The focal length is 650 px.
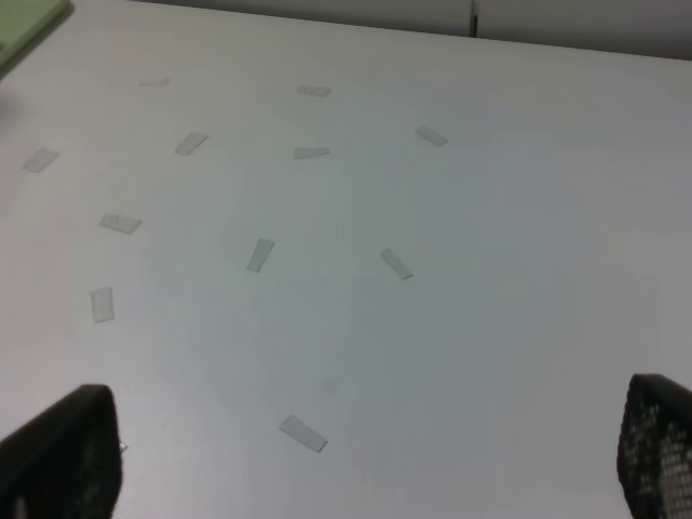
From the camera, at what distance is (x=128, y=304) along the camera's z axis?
48.3cm

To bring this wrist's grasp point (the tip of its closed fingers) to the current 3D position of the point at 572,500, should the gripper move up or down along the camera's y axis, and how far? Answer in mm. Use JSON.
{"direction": "down", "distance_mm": 102}

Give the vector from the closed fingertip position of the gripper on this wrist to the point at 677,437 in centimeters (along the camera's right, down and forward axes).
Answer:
(4.7, -0.4, -1.8)

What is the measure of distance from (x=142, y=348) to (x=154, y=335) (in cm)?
1.2

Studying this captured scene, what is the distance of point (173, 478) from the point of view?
1.292 feet

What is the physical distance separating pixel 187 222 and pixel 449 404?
261 millimetres

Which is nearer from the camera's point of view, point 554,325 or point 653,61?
point 554,325

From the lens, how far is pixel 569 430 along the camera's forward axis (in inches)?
15.55

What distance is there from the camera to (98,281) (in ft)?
1.639

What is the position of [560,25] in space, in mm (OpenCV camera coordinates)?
(218, -239, 660)

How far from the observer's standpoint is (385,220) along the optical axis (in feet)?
1.709

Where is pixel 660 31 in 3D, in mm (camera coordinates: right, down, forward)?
(307, -224, 637)

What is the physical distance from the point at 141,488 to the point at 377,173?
308mm

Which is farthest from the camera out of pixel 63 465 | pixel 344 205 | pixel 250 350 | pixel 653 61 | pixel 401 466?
pixel 653 61

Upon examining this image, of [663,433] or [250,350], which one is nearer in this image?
[663,433]

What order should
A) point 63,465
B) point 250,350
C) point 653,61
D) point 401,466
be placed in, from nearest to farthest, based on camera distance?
1. point 63,465
2. point 401,466
3. point 250,350
4. point 653,61

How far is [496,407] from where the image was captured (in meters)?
0.409

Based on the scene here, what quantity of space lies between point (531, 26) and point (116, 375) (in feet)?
1.705

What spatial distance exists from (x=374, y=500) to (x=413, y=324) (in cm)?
12.4

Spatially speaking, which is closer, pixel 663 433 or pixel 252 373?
pixel 663 433

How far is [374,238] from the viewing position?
50.9 centimetres

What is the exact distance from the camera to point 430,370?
0.429 m

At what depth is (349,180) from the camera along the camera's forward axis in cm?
55.5

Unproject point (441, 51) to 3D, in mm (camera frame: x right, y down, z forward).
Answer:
(100, -217, 670)

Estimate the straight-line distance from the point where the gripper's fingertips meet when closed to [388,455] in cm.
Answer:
28.7

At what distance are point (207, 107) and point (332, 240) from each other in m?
0.222

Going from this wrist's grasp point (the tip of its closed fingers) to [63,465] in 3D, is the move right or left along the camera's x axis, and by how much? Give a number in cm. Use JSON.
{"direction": "left", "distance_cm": 4.7}
